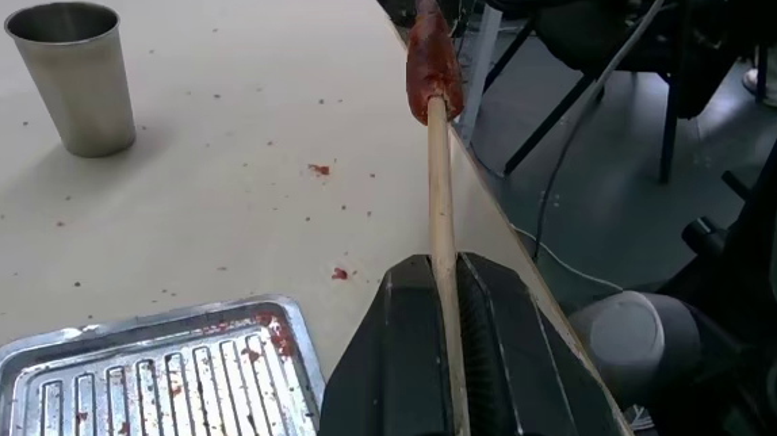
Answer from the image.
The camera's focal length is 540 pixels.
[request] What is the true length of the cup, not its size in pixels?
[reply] The object referred to as the cup is roughly 97 mm long.
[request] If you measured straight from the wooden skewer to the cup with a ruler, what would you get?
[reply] Between the wooden skewer and the cup, the distance is 312 mm.
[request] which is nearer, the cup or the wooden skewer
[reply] Between the cup and the wooden skewer, the one that comes first in depth is the wooden skewer.
